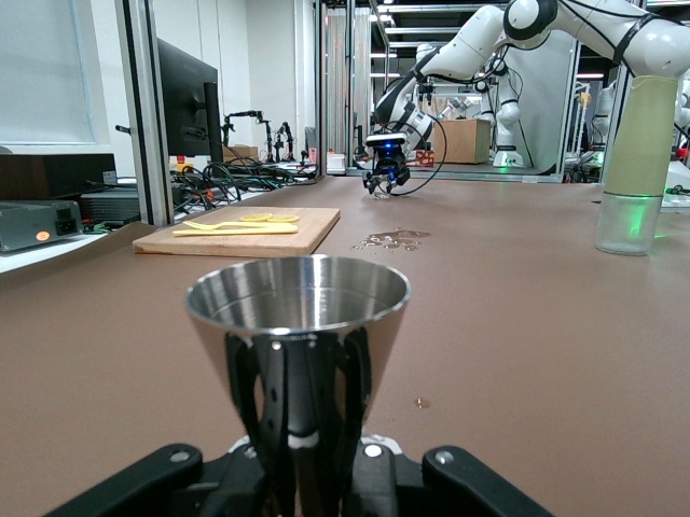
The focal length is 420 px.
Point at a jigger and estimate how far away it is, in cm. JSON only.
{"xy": [298, 331], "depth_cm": 7.0}
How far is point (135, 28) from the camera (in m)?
0.60
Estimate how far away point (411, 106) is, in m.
1.24
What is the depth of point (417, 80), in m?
1.23
